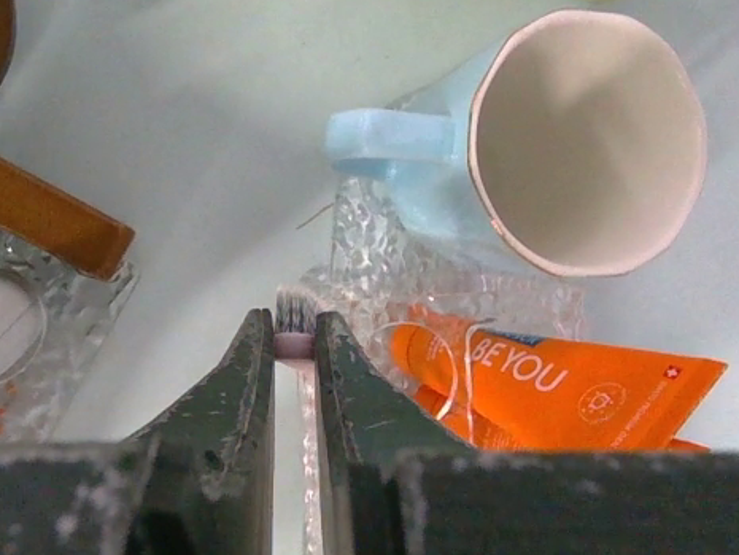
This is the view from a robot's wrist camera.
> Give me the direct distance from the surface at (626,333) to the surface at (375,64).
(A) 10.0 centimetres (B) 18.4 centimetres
(B)
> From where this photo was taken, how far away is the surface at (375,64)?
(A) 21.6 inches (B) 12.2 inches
(B)
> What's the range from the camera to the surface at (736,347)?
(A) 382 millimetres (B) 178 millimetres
(A)
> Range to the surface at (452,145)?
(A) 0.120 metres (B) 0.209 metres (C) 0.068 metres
(B)
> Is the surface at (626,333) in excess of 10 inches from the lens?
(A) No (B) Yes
(B)
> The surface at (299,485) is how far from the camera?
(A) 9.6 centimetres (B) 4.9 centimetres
(A)
